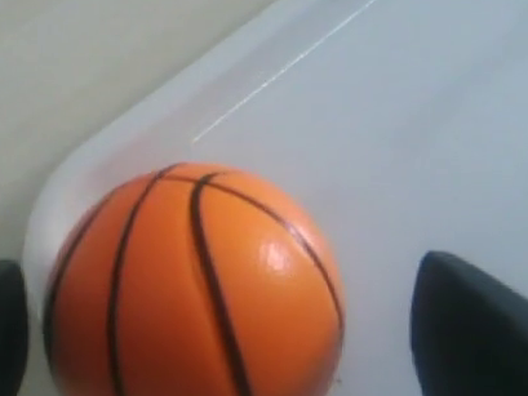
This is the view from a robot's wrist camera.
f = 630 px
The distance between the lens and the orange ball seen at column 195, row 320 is 4.1 inches.
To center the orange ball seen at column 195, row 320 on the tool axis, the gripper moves 0.2 inches to the left and 0.4 inches up.
